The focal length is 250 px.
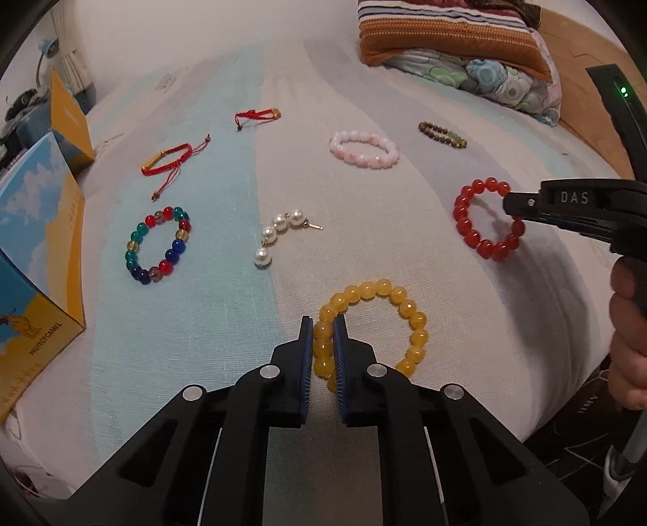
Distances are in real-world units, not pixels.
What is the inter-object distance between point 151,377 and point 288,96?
457mm

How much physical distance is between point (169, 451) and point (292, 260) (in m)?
0.127

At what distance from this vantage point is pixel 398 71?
601 millimetres

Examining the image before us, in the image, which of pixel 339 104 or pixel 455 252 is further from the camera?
pixel 339 104

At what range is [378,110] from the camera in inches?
12.51

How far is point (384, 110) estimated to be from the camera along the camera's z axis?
1.049ft

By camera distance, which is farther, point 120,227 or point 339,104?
point 339,104

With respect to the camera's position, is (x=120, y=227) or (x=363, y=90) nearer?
(x=120, y=227)

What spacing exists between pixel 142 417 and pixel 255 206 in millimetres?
167

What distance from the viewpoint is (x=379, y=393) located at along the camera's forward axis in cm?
7.0

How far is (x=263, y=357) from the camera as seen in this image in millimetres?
121

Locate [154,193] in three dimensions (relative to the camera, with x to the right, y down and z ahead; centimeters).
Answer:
(-15.9, -6.8, 19.0)

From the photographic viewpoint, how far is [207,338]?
126 millimetres

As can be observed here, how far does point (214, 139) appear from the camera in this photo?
260mm

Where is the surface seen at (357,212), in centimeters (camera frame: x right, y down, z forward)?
(2.7, -4.0, 18.0)

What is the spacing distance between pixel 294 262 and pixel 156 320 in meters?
0.098

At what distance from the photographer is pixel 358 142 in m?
0.245
